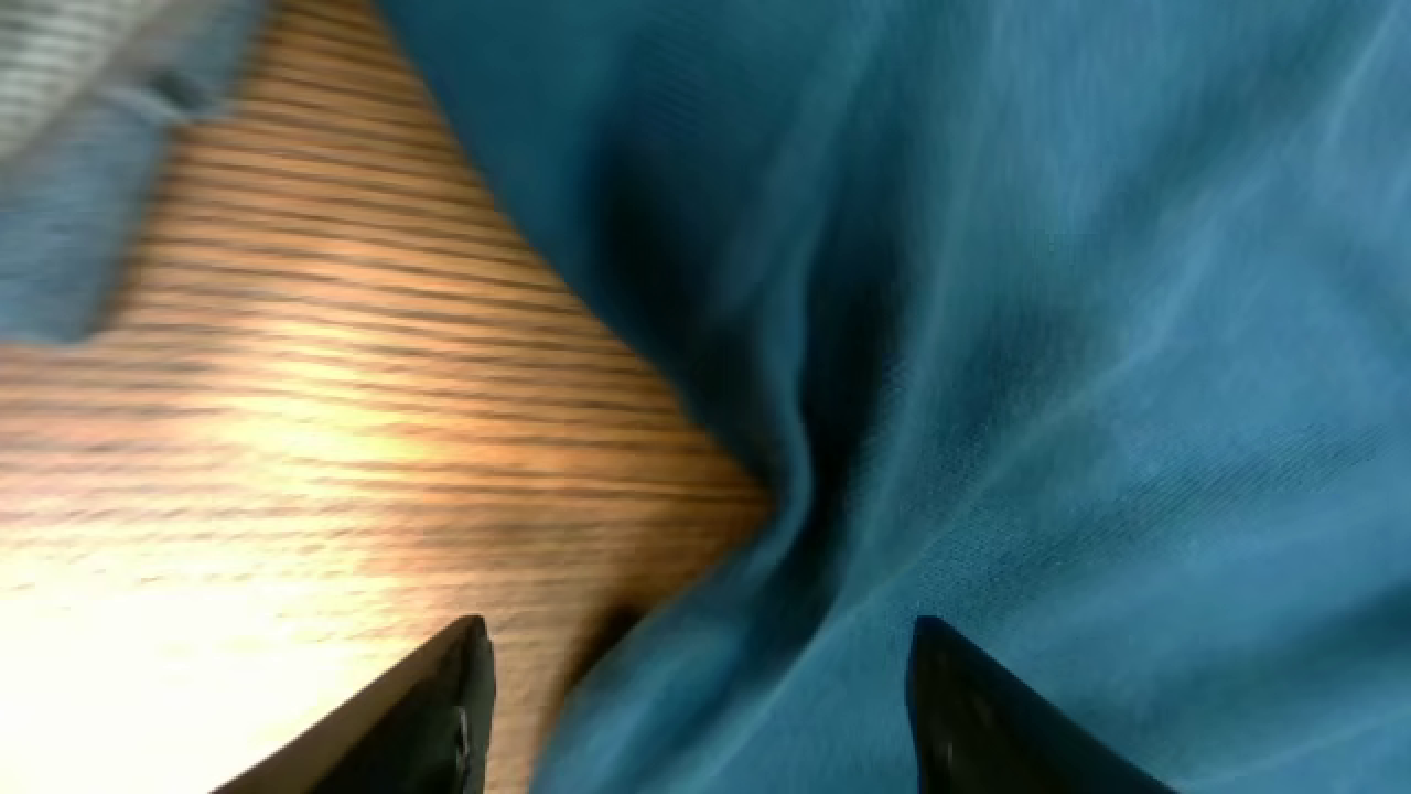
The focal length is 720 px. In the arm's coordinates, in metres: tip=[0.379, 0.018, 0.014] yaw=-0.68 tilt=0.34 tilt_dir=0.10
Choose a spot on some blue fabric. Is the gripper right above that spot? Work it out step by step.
Blue fabric: pixel (986, 239)
Where the gripper would land: (658, 555)
Gap right in the image ~ 0.060 m
Gap up in the image ~ 0.055 m
Image right, in the arm's axes = (cos(yaw), sin(yaw)) = (cos(-0.68), sin(-0.68)) = (0.778, -0.629)
Image up, in the arm's axes = (-sin(yaw), cos(yaw)) = (0.629, 0.778)
Move = gap right * image right + gap up * image up = 0.060 * (0.778, -0.629) + 0.055 * (0.629, 0.778) = (0.081, 0.005) m
Goal = tip + move = (0.379, 0.018) + (0.081, 0.005) = (0.460, 0.023) m
Distance to move = sqrt(0.081**2 + 0.005**2) = 0.081 m
Lined up (within 0.02 m)? 0.081 >= 0.02, so no
